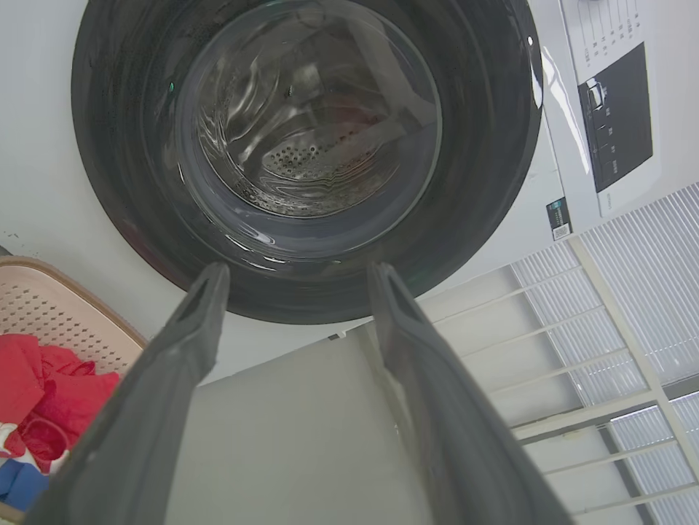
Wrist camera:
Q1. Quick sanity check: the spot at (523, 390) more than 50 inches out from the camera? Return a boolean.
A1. true

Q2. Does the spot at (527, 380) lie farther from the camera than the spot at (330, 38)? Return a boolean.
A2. true

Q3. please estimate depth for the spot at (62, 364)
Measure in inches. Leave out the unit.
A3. 17.0

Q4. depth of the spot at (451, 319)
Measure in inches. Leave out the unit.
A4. 82.0

